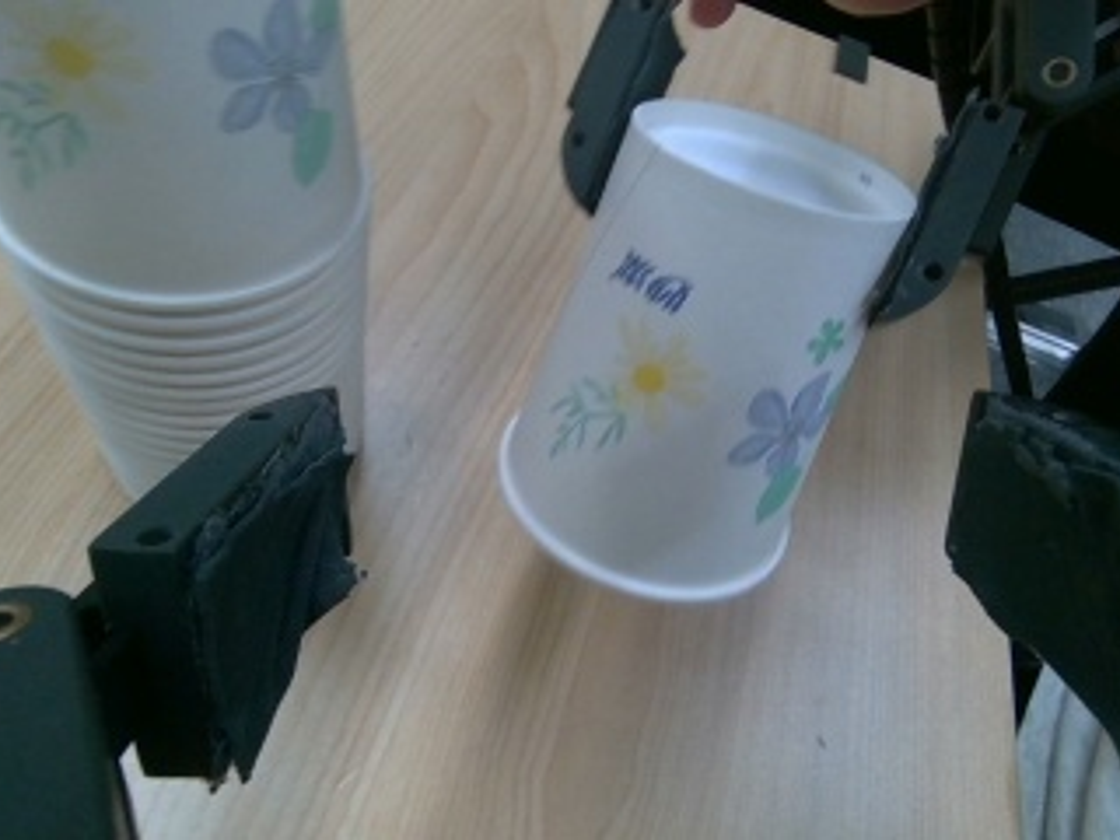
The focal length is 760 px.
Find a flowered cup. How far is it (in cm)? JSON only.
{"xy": [663, 432], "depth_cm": 13.9}
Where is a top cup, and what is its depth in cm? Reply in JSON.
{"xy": [159, 110], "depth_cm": 11.2}
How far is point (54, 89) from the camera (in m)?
0.11
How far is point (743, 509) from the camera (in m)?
0.15
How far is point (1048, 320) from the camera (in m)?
1.28
